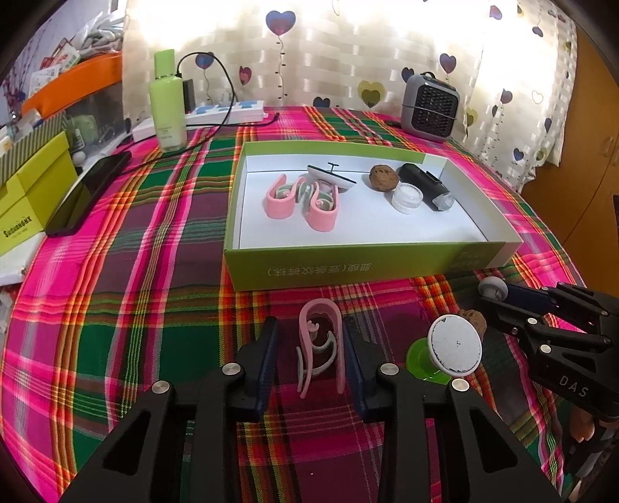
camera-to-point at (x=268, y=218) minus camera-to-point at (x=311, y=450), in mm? ~95 mm
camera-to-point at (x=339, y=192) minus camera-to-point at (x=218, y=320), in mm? ~88 mm
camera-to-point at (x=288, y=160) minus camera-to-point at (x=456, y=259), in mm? ~74 mm
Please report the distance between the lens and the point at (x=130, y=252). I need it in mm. ~152 mm
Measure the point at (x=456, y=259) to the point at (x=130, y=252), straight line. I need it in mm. ~249 mm
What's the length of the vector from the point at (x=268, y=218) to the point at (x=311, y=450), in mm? ~158 mm
